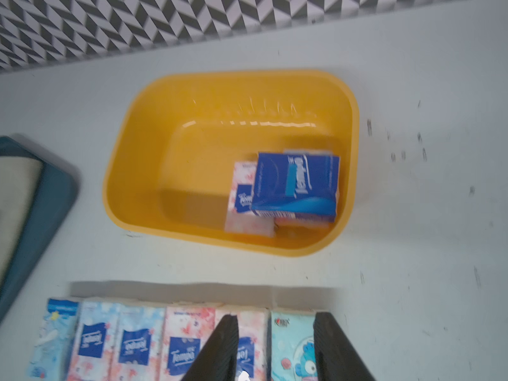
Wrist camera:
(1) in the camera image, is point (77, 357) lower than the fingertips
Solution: Yes.
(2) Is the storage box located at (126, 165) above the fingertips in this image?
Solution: Yes.
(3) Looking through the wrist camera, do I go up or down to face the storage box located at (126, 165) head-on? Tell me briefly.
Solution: Needs to go up.
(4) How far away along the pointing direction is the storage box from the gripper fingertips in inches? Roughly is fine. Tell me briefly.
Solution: Something like 6 inches.
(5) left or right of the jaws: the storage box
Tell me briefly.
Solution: left
